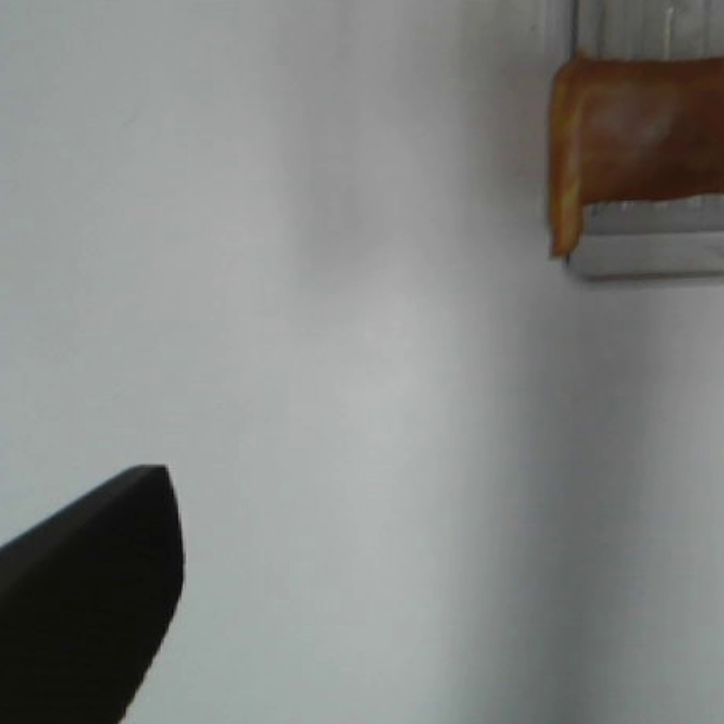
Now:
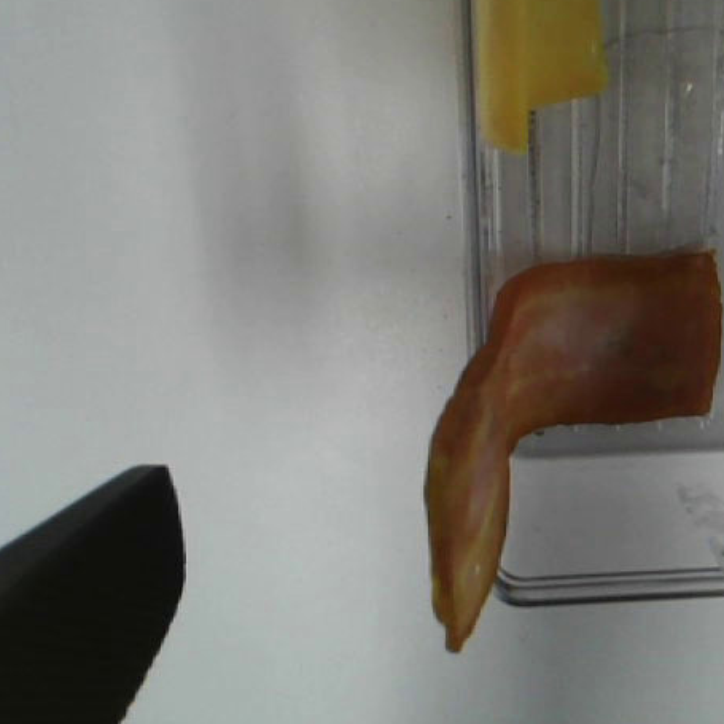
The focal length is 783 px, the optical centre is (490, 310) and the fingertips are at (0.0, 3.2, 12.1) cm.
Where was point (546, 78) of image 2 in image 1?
out of view
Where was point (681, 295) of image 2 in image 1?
[712, 91]
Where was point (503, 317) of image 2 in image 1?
[574, 93]
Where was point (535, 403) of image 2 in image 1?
[596, 174]
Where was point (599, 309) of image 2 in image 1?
[647, 104]
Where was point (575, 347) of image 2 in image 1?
[627, 136]
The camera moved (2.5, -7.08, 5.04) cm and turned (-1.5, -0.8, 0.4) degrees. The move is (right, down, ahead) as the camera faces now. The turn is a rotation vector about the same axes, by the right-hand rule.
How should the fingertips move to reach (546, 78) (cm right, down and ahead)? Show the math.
Same point in image 1: out of view, so can't triangulate
Estimated depth ≈ 17.0 cm
Right of the camera = (x - centre x) * depth / focal length = (546 - 490) * 17.0 / 783 = 1.2 cm
Down from the camera = (y - centre y) * depth / focal length = (78 - 310) * 17.0 / 783 = -5.0 cm
From the fingertips = (right, down, depth) - fingertips = (1.2, -5.0, 17.0) - (0.0, 3.2, 12.1) = (1.2, -8.2, 4.9) cm
Between the fingers? no
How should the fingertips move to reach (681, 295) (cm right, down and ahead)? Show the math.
Same point in image 1: (712, 91)
Lens distortion: small
Corrected for the turn = (712, 91) rotated by (1.5, 0.8, -0.4) degrees = (724, 66)
Parallax in y = 66 - 295 = -229 px
Pixels from centre = 66 - 310 = -244 px
Depth = (focal length * move down - pixels from centre * move ahead) / parallax = (783 * (-7.08) - (-244) * 5.04) / (-229) = (-5543.64 - (-1229.76)) / (-229) = -4313.88 / (-229) = 18.8 cm
Right of the camera = (x - centre x) * depth / focal length = (681 - 490) * 18.8 / 783 = 4.6 cm
Down from the camera = (y - centre y) * depth / focal length = (295 - 310) * 18.8 / 783 = -0.4 cm
From the fingertips = (right, down, depth) - fingertips = (4.6, -0.4, 18.8) - (0.0, 3.2, 12.1) = (4.6, -3.6, 6.7) cm
Between the fingers? no
